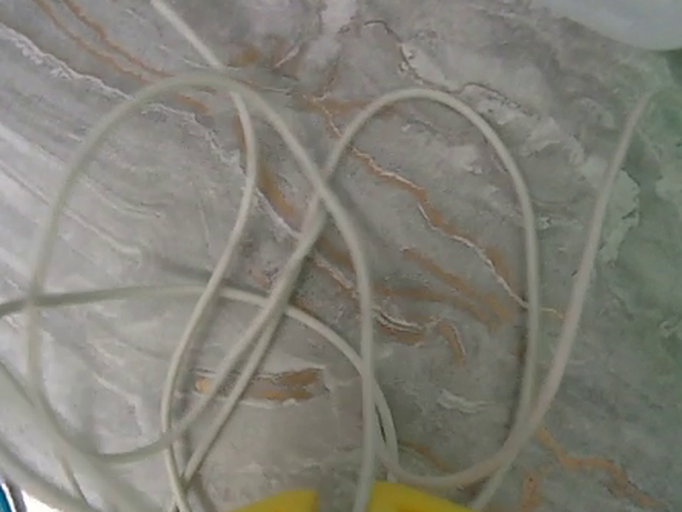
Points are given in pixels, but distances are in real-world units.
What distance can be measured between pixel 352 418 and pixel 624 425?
1.94 inches

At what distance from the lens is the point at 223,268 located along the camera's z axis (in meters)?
0.11

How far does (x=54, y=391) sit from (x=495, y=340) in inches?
3.19

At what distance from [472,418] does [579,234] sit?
3.9 centimetres

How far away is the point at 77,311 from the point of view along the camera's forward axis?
0.358 feet

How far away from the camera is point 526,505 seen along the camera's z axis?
0.348 ft

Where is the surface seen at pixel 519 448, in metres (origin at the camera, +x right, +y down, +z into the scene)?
(0.032, 0.035, 0.107)

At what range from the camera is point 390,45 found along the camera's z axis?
4.46 inches

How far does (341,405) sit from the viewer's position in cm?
10.8

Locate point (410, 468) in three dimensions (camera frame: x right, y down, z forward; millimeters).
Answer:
(13, 38, 107)

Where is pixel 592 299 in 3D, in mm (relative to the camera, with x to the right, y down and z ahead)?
(46, 8, 109)

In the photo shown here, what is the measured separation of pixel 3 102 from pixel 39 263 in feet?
0.10

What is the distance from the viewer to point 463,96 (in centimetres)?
11.2

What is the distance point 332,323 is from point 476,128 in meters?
0.04

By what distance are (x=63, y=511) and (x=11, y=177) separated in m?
0.06

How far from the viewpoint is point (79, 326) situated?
0.357ft

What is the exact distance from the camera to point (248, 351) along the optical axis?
0.11 metres

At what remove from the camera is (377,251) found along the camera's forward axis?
110mm
